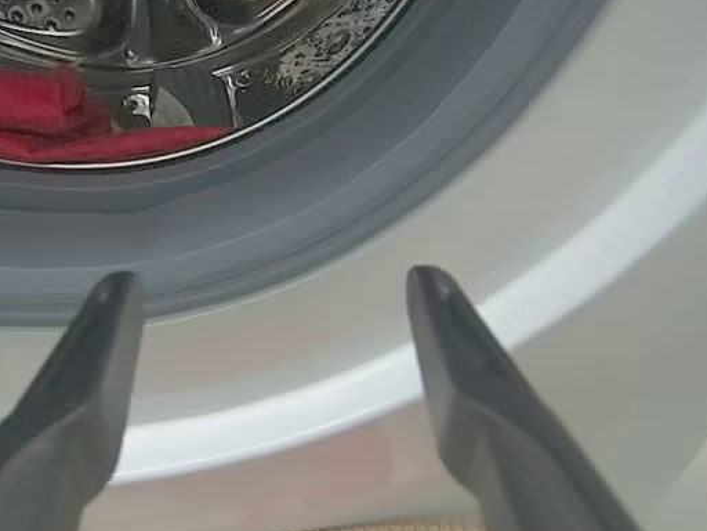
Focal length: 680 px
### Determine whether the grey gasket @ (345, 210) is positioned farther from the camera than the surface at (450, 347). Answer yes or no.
yes

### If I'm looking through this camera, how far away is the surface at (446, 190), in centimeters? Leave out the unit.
23.4

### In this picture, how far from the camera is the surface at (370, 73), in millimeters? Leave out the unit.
236

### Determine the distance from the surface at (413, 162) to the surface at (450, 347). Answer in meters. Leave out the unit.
0.138

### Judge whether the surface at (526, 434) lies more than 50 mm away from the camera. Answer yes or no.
yes

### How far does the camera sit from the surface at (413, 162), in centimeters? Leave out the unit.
21.6

